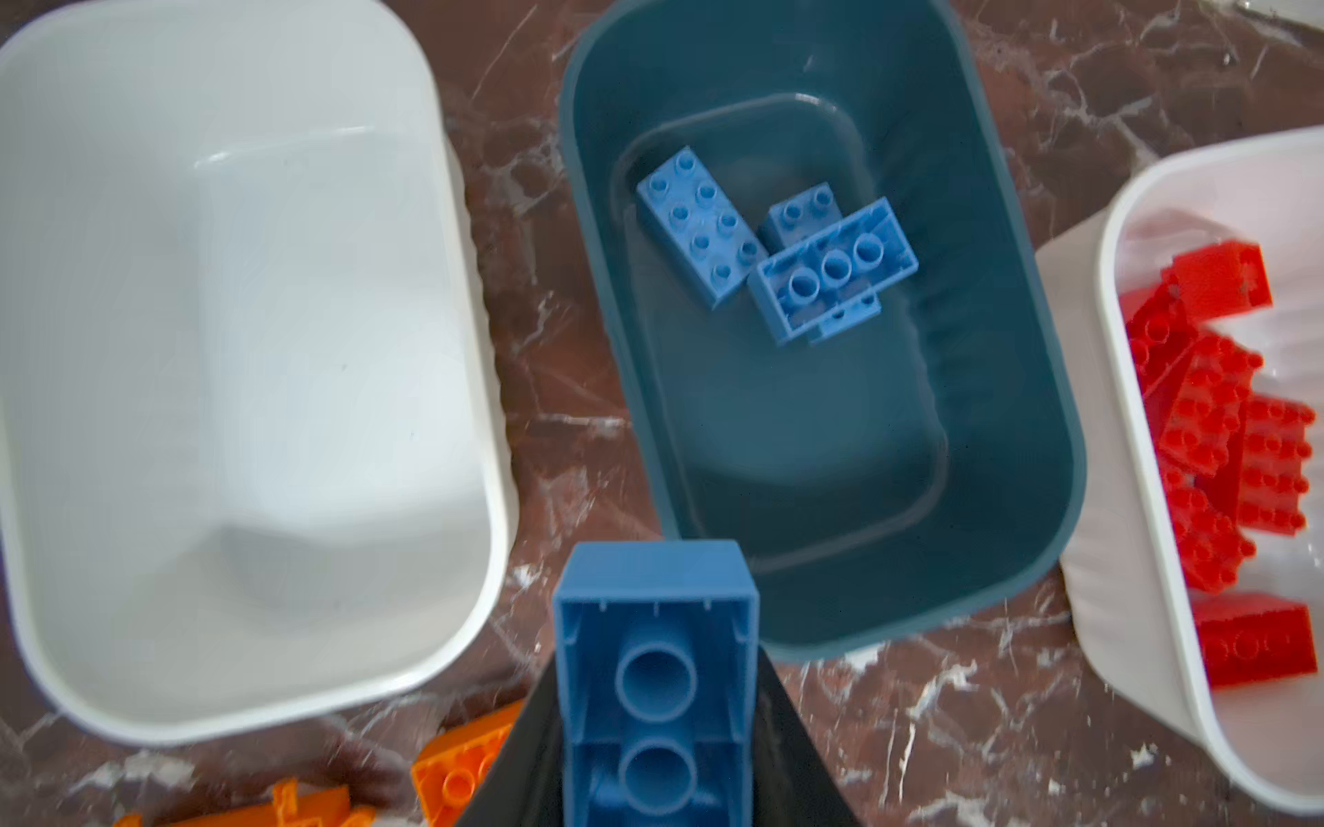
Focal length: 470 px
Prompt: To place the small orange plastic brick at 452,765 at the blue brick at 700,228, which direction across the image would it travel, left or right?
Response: Right.

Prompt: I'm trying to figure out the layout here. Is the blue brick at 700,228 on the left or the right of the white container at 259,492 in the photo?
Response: Right.

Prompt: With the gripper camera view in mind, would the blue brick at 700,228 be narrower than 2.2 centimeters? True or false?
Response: False.

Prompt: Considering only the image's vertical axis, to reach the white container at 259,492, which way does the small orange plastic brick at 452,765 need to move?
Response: Up.

